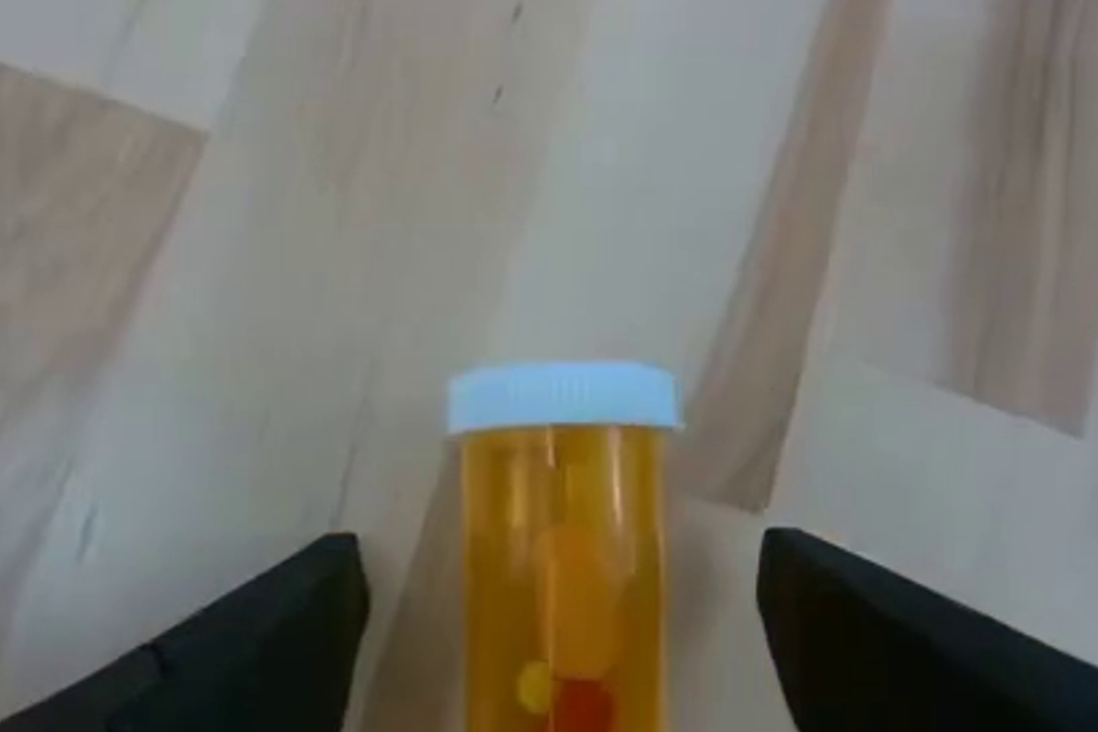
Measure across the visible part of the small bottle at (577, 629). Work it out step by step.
Physical span ≈ 2.0 cm
Opposite edges: (469, 629), (663, 629)
Apparent span = 663 - 469 = 194 px
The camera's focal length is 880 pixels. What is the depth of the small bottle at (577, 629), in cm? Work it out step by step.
Depth = focal length * physical span / apparent span = 880 * 2.0 / 194 = 9.1 cm
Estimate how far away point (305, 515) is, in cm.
10.1
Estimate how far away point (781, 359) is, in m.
0.109
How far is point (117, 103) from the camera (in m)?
0.106
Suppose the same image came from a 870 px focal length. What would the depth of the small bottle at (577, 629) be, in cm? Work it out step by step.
Depth = focal length * physical span / apparent span = 870 * 2.0 / 194 = 9.0 cm
